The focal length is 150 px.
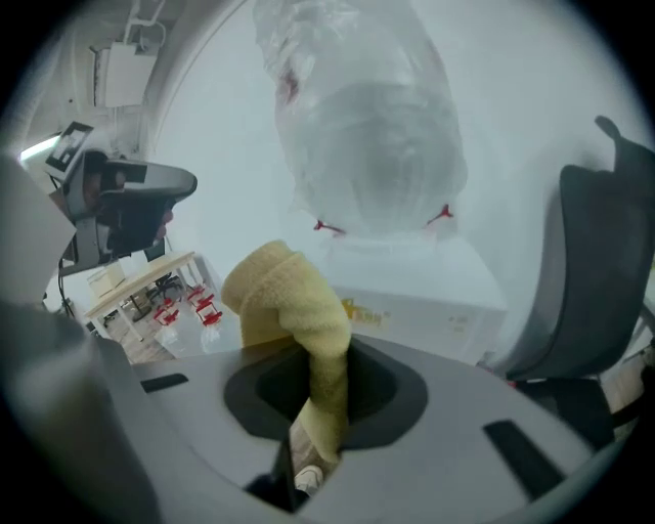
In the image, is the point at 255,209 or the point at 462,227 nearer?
the point at 462,227

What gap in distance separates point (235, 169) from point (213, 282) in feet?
3.611

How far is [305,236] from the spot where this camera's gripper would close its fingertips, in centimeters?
41.6

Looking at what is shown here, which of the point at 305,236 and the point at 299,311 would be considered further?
the point at 305,236

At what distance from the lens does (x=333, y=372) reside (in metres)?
0.083

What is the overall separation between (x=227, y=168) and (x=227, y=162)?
0.087 ft

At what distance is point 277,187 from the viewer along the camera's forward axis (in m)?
0.465

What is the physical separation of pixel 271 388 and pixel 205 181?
1.004 metres

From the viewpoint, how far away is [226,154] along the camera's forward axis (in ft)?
1.677

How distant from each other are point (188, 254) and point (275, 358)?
4.752ft

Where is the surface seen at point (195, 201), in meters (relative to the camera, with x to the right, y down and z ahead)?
(-0.864, -0.375, 0.784)

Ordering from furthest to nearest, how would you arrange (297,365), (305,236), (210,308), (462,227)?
(210,308), (305,236), (462,227), (297,365)

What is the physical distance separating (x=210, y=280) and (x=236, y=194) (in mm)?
1000

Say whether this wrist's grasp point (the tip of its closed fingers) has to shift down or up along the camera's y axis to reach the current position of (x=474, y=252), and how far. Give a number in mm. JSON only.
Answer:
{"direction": "up", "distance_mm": 70}

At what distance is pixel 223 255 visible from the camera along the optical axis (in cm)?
85.7

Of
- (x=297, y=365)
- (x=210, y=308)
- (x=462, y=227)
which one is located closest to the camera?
(x=297, y=365)

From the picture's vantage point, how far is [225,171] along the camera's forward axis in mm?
555

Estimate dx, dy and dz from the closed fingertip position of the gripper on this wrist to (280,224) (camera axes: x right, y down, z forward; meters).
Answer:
(-0.166, -0.175, 0.421)

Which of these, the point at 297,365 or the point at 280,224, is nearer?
the point at 297,365

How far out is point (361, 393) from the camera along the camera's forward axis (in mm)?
76

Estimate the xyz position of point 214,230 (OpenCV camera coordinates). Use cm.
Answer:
(-68.8, -17.0, 79.4)

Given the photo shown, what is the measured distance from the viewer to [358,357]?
8.0cm

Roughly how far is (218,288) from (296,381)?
1465 millimetres

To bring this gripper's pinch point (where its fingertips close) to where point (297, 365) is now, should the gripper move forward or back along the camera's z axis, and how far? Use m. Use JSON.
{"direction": "back", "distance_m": 0.029}

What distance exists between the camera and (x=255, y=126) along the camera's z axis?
400mm

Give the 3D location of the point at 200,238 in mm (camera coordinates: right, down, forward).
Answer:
(-968, -151, 956)

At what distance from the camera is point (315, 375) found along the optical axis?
8.4 cm
